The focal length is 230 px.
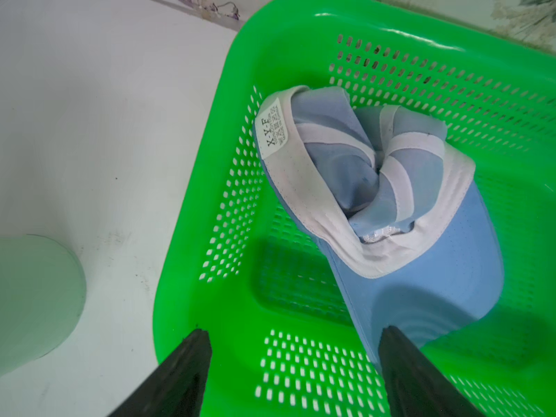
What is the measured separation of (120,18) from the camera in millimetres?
262

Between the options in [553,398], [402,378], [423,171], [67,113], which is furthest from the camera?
[67,113]

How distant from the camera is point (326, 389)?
0.155 m

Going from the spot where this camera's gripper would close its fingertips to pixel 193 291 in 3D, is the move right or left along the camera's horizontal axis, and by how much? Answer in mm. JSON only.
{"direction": "left", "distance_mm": 58}

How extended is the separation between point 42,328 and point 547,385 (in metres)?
0.429

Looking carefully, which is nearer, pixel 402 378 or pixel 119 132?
pixel 402 378

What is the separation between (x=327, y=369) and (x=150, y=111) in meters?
0.276

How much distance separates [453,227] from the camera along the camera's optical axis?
0.671 ft

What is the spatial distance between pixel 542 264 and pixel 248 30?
13.52 inches

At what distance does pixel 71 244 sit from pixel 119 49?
19.2 centimetres

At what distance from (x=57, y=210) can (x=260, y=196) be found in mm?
195

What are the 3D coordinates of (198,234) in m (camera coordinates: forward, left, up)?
(0.144, 0.046, -0.014)

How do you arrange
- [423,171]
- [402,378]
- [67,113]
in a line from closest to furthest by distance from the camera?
[402,378], [423,171], [67,113]

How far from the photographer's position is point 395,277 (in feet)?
0.717

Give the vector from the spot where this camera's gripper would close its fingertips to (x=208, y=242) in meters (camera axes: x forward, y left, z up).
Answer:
(0.055, 0.050, 0.029)

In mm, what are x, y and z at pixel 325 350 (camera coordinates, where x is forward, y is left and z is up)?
(192, -40, -109)

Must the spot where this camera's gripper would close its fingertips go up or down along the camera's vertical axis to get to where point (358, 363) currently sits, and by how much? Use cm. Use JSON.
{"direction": "down", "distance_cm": 6.8}

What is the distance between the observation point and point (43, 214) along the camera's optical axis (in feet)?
0.792

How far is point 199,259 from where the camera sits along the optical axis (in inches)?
5.75

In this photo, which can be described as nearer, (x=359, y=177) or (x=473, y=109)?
(x=359, y=177)

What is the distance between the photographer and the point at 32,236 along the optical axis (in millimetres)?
236

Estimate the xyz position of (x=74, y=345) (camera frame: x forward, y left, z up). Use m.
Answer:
(0.229, 0.183, -0.116)

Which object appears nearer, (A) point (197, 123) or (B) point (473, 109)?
(B) point (473, 109)

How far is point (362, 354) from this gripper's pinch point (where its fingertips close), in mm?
139

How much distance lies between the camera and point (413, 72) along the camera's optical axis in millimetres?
176

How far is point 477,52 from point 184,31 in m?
0.274

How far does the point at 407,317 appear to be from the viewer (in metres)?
0.214
